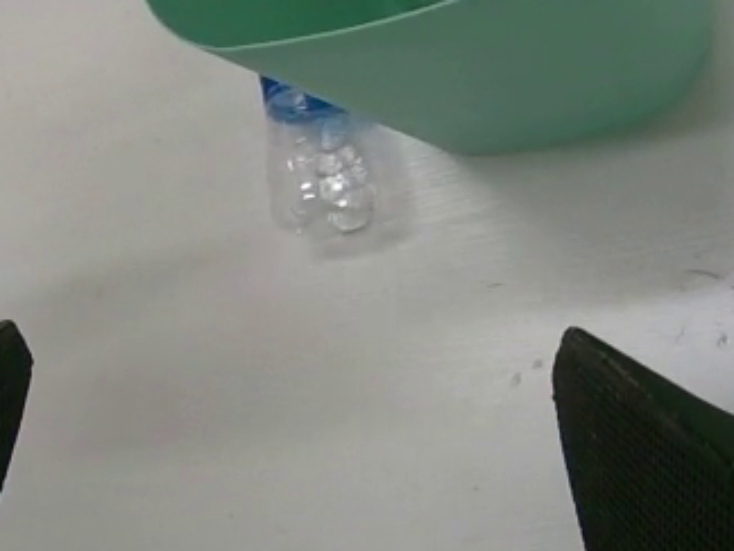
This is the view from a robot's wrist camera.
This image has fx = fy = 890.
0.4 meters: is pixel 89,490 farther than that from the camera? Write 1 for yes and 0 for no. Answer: 1
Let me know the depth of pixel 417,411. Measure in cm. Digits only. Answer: 54.5
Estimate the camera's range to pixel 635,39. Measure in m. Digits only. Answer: 0.362
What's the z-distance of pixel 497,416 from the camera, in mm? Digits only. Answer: 525
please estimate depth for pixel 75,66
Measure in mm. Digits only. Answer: 680
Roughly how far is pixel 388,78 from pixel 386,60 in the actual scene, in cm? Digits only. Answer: 2.4
